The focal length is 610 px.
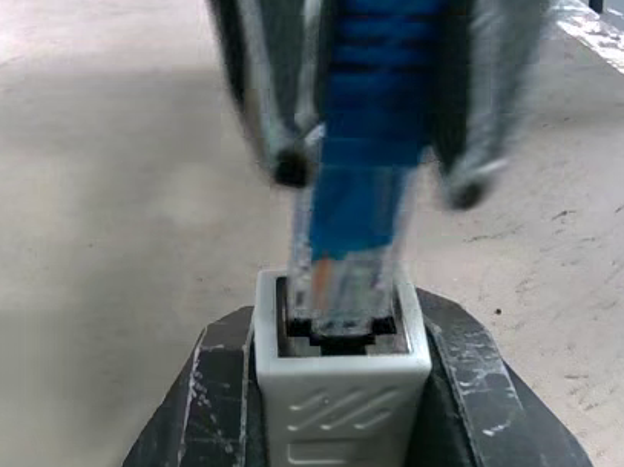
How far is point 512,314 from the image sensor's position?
0.118 meters

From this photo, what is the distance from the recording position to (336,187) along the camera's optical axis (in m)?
0.065

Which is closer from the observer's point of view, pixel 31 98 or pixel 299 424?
pixel 299 424

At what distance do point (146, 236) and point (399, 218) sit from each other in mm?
75

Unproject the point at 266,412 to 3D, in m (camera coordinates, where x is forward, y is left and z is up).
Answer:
(0.073, 0.006, -0.022)

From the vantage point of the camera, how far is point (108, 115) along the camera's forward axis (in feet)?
0.533

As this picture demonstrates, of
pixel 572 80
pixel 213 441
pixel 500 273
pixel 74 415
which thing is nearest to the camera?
pixel 213 441

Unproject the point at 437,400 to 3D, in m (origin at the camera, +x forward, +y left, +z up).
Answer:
(0.069, -0.014, -0.019)

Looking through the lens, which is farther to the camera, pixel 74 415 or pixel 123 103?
pixel 123 103

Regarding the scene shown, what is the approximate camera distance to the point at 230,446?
0.061m

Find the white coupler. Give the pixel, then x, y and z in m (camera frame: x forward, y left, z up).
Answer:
[339,423], at (0.075, -0.003, -0.024)

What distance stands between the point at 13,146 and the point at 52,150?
10 mm

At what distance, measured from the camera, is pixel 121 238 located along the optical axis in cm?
12.6

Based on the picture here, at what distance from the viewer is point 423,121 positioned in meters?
0.061

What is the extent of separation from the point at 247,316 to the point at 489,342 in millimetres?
32

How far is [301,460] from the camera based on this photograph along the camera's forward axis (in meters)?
0.078

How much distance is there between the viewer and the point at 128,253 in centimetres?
12.3

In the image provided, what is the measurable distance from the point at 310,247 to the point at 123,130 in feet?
0.349
